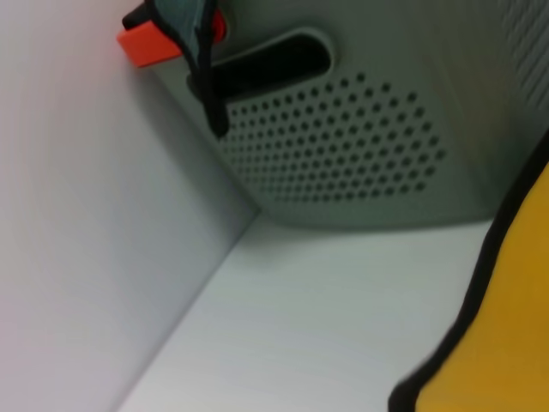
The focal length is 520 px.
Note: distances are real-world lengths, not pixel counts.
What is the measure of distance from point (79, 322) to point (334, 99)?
0.699 feet

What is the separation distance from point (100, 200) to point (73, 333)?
0.09m

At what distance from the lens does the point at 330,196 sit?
0.34 meters

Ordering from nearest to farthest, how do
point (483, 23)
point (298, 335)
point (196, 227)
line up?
1. point (483, 23)
2. point (298, 335)
3. point (196, 227)

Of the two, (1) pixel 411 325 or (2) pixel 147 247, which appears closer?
(1) pixel 411 325

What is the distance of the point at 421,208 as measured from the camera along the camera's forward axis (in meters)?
0.31

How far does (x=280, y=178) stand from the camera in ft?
1.15

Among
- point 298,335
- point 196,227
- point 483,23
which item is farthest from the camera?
point 196,227

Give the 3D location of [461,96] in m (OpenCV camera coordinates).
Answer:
(0.091, -0.053, 0.248)

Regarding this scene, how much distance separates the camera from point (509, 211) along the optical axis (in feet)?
0.66

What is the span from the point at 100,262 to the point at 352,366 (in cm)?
17.9

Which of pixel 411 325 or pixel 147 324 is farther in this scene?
pixel 147 324

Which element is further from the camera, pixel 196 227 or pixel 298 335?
pixel 196 227

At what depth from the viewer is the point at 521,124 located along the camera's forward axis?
26.2cm

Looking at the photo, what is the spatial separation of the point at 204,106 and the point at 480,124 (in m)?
0.14

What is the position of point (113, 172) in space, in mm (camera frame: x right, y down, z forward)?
(-104, -24, 353)

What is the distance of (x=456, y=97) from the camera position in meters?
0.25

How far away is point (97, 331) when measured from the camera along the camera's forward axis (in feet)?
1.14

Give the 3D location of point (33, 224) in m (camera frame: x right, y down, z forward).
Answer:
(-0.142, 0.010, 0.318)

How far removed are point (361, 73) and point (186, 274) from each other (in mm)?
211

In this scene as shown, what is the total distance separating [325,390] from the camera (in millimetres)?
266

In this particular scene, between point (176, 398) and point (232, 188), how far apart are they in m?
0.17

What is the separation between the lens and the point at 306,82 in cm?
27.3
